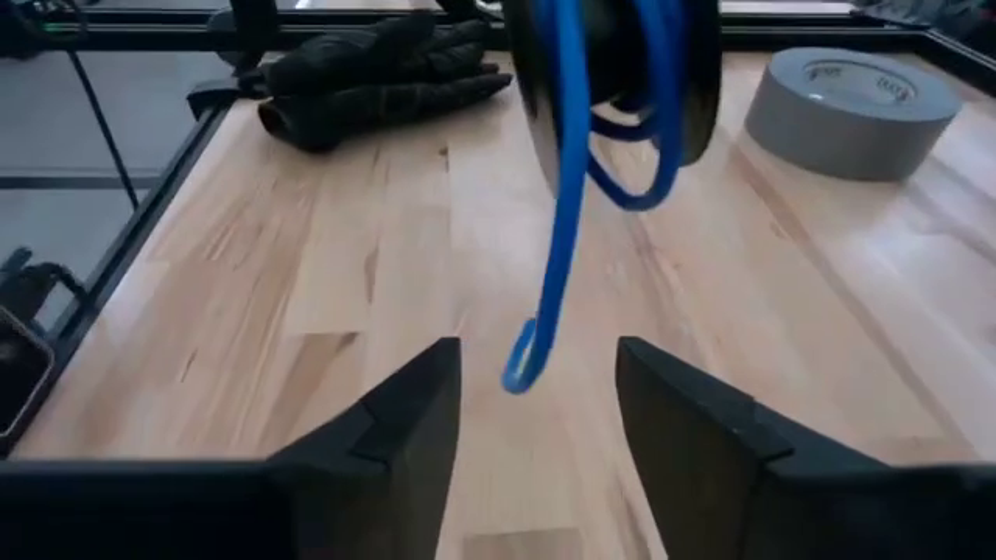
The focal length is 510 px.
In Hebrew reading order, which of the grey tape roll seen at column 852, row 111 or the black spool seen at column 613, row 33 would be read first?
[1] the black spool [2] the grey tape roll
2
If a scanner moves across this frame left to right, which of the grey tape roll seen at column 852, row 111 or the black spool seen at column 613, row 33 gets scanned earlier?
[1] the grey tape roll [2] the black spool
2
If the two were slid sideways, each keeping its distance from the camera, until they overlapped in the picture, which of the black spool seen at column 613, row 33 or the grey tape roll seen at column 852, row 111 would be partly hidden?
[1] the black spool [2] the grey tape roll
2
